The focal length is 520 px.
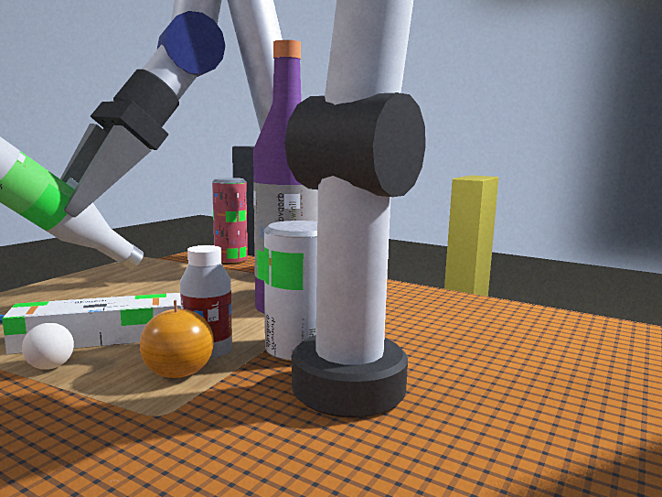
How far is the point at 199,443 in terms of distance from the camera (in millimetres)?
346

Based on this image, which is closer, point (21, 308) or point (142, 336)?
point (142, 336)

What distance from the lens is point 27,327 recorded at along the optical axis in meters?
0.477

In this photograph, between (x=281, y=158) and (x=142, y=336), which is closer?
(x=142, y=336)

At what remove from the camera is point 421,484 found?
0.310 metres

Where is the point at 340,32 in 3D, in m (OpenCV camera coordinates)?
(0.007, -0.149, 0.361)

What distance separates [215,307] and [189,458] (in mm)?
163

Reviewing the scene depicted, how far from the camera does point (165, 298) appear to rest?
0.532m

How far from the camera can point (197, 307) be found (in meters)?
0.467

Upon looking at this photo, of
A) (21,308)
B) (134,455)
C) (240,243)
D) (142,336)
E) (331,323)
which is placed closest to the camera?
(134,455)

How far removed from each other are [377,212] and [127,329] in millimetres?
286

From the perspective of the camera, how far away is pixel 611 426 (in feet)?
1.245

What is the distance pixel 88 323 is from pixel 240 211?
1.182ft

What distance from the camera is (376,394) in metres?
0.378

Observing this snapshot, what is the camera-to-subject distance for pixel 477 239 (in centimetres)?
183.7

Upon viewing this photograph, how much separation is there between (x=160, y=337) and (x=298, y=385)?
11.8 cm

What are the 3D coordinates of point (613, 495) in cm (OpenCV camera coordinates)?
(16.5, 14.5, 30.4)

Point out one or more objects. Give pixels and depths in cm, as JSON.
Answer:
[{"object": "bottle", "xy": [208, 294], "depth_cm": 46.6}, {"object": "can", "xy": [230, 219], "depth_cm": 80.9}, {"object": "ball", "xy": [48, 346], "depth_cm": 43.1}]
